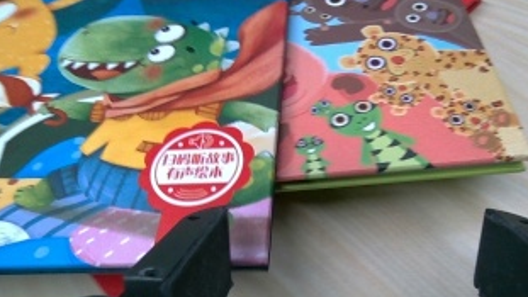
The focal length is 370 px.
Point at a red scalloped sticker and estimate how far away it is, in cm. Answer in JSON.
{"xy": [196, 172], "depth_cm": 10.6}
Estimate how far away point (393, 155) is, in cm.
12.8
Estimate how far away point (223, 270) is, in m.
0.09
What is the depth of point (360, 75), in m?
0.15
